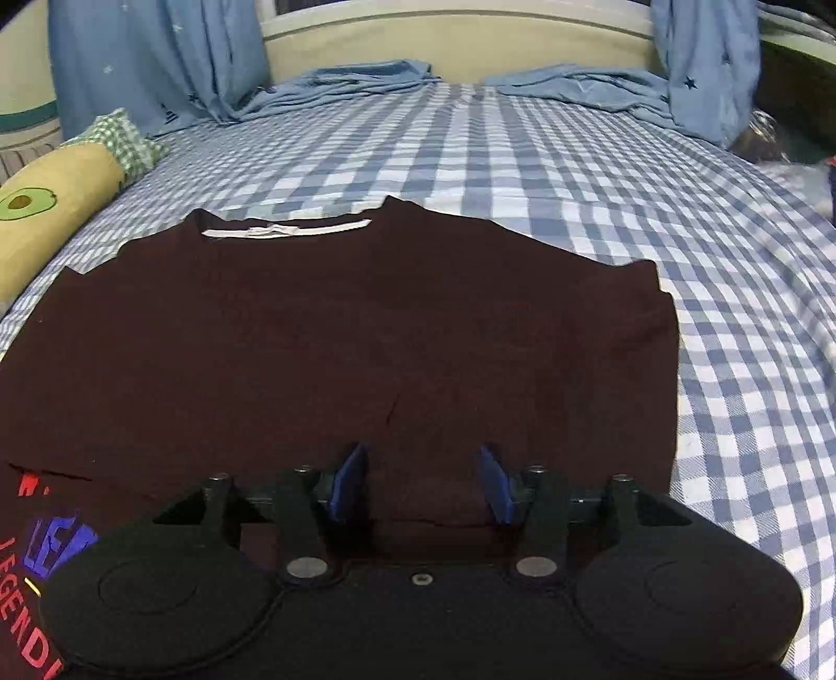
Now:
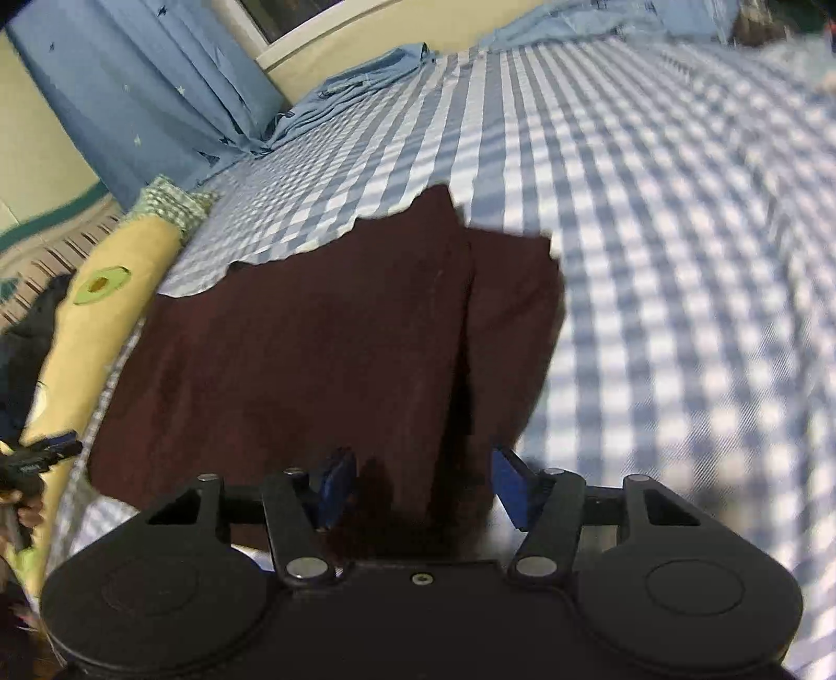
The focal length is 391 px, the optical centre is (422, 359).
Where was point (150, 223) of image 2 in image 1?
[95, 152]
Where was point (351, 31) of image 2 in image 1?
[364, 28]
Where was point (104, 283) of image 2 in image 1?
[27, 203]
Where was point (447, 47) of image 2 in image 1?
[450, 76]
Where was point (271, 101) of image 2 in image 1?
[257, 72]
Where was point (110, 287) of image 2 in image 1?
[32, 210]
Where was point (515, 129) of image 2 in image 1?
[552, 165]
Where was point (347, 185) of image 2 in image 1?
[351, 166]
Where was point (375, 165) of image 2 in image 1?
[386, 155]
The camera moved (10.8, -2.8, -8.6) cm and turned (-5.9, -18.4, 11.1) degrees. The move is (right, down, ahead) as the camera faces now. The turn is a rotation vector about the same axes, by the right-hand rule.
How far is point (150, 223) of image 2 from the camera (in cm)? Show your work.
Same point in image 1: (95, 152)
Lens distortion: too large to triangulate
Depth ≈ 72.5 cm
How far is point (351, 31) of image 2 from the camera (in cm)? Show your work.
Same point in image 1: (364, 28)
Lens distortion: too large to triangulate
Depth ≈ 83.4 cm
